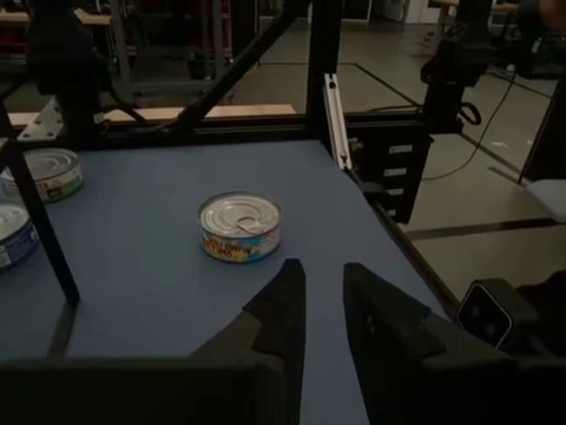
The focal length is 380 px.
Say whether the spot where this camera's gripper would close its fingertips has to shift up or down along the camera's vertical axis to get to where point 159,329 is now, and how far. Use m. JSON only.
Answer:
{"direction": "down", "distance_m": 0.074}

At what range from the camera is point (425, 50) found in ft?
15.98

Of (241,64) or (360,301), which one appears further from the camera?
(241,64)

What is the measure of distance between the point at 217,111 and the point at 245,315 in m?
0.65

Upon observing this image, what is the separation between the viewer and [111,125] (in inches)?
23.89

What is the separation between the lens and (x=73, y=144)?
0.57 m

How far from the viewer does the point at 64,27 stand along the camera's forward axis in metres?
0.49

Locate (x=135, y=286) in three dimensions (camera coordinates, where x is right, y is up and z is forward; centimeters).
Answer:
(-13.3, -6.6, 34.5)

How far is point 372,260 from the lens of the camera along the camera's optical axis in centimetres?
38.7

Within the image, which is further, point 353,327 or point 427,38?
point 427,38

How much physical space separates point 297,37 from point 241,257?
15.826 feet

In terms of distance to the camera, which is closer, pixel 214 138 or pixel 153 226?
pixel 153 226

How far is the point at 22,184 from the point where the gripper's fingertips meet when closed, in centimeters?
24.3

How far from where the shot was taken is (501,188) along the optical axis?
226.4 cm

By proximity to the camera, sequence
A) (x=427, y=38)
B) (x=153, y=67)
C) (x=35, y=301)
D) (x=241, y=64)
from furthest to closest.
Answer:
1. (x=427, y=38)
2. (x=153, y=67)
3. (x=241, y=64)
4. (x=35, y=301)

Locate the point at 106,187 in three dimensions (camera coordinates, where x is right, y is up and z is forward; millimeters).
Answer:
(-222, 32, 486)

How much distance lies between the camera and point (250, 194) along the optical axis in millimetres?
422

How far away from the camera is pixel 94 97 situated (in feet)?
1.82

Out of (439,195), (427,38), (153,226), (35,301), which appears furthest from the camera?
(427,38)

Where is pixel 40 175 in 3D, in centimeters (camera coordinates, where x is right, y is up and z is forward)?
(-27.9, 4.3, 44.5)

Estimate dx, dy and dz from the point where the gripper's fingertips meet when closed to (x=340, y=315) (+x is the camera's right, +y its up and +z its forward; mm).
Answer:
(36, -68, 216)

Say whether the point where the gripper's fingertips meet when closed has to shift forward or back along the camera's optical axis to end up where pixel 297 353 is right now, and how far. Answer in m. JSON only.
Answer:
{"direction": "back", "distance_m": 0.032}

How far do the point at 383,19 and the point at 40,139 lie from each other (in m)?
5.82

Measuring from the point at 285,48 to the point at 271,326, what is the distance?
15.183ft

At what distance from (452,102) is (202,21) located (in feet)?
9.21

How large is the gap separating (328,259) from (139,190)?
25.7cm

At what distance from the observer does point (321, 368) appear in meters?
0.28
